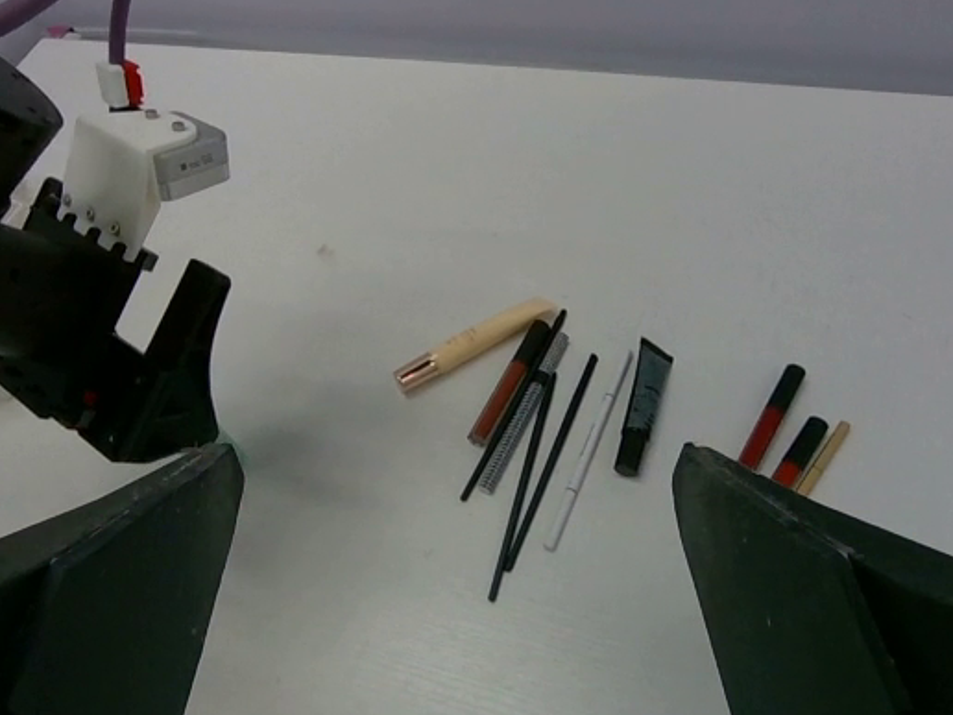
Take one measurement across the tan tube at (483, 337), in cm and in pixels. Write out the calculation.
Real span ≈ 12.9 cm
Opposite edges: (397, 383), (552, 301)
Span in the image = sqrt((552 - 397)^2 + (383 - 301)^2) = 175 px
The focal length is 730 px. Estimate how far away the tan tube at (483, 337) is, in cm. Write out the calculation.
Depth = focal length * real span / span in the image = 730 * 12.9 / 175 = 53.8 cm
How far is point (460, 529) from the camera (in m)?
0.453
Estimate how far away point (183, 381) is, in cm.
35.5
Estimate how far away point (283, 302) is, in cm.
57.5
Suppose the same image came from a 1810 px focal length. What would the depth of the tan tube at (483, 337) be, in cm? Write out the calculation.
Depth = focal length * real span / span in the image = 1810 * 12.9 / 175 = 133.4 cm
